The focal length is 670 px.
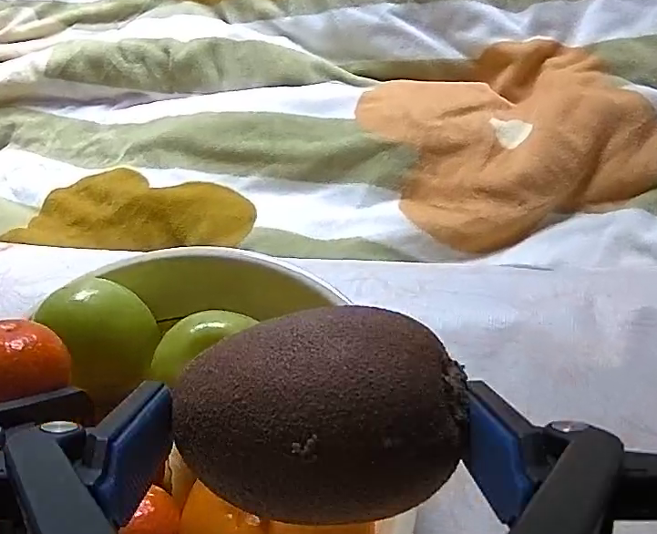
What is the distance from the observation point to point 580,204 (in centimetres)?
54.4

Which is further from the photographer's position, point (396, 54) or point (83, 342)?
point (396, 54)

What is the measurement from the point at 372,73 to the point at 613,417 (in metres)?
0.525

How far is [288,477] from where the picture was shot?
0.118 metres

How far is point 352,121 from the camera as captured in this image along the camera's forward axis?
0.614 metres

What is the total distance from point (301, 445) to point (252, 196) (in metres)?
0.501

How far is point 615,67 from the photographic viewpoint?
23.13 inches

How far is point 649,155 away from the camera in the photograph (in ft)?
1.755

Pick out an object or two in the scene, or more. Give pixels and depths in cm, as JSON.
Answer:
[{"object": "brown kiwi", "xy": [323, 416], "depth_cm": 11.9}, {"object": "mandarin", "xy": [15, 362], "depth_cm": 18.8}]

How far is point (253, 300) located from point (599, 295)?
0.149 m

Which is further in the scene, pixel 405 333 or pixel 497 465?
pixel 405 333

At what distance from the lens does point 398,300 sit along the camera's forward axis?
0.304 meters

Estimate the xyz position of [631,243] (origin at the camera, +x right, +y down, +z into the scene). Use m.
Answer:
(0.242, -0.017, 0.505)

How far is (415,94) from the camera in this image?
628mm

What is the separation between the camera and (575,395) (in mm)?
253

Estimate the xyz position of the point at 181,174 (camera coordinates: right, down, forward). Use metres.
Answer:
(-0.142, -0.089, 0.647)

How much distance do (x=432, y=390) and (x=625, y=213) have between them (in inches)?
18.28

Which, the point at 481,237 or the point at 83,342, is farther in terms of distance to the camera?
the point at 481,237
